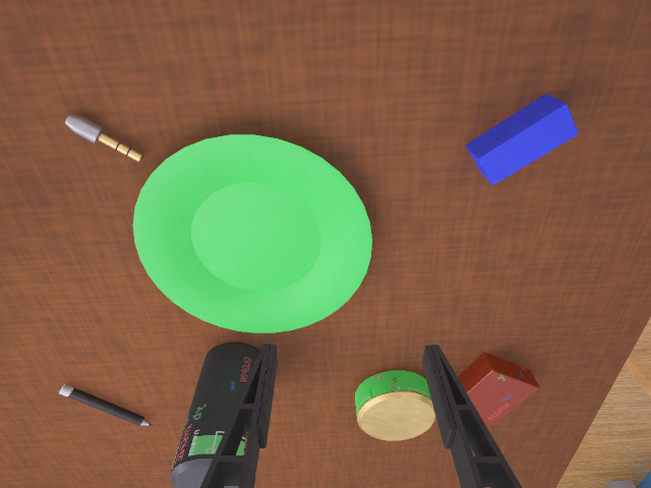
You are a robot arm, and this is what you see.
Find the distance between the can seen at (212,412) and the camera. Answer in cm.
The camera is 32.5 cm from the can seen at (212,412).
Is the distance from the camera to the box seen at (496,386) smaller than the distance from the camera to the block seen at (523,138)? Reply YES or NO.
NO
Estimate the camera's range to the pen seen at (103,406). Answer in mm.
433 mm from the camera.
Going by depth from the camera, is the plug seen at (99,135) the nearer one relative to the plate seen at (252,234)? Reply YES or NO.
YES
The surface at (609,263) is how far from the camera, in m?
It's 0.349 m away.
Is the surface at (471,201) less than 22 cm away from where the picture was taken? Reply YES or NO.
NO
